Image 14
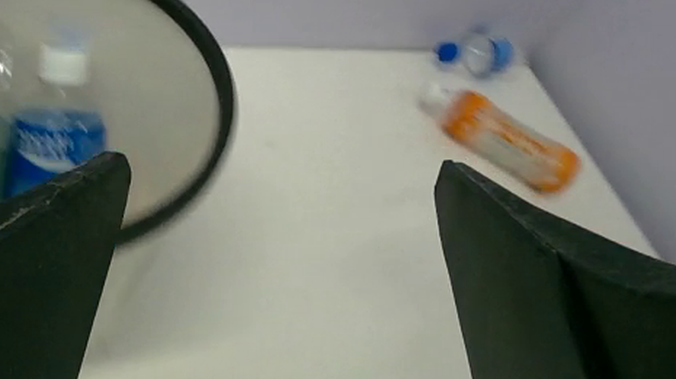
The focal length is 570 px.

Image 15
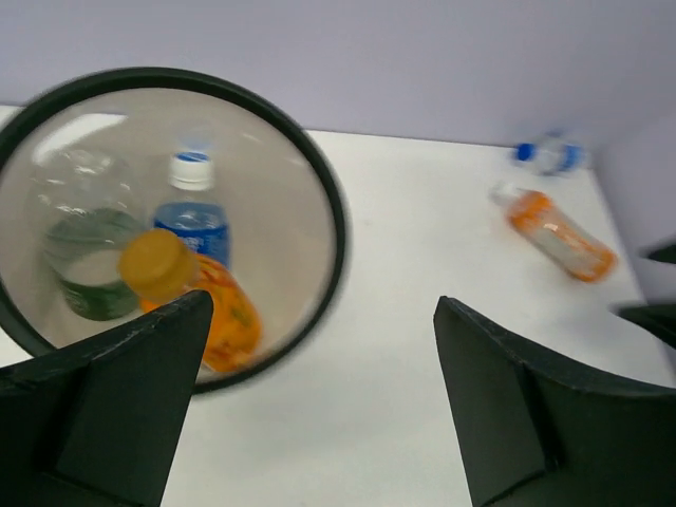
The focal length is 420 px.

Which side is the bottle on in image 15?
Right
